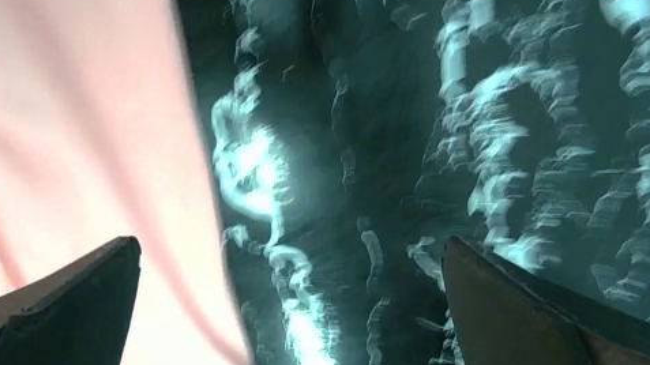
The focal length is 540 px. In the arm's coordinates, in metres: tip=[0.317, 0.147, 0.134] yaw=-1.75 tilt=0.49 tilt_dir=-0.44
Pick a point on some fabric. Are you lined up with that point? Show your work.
Fabric: at (27, 131)
Where the gripper would land: (257, 122)
Offset right in the image ≈ -0.106 m
Offset up in the image ≈ 0.004 m
Image right, in the arm's axes = (cos(yaw), sin(yaw)) = (cos(-1.75), sin(-1.75)) = (-0.178, -0.984)
Image up, in the arm's axes = (-sin(yaw), cos(yaw)) = (0.984, -0.178)
Move = offset right · image right + offset up · image up = -0.106 · (-0.178, -0.984) + 0.004 · (0.984, -0.178) = (0.023, 0.104) m
New position = tip + move = (0.317, 0.147) + (0.023, 0.104) = (0.340, 0.251) m
Distance to move = √(0.023² + 0.104²) = 0.107 m
Lined up (within 0.02 m)? 0.107 ≥ 0.02, so no
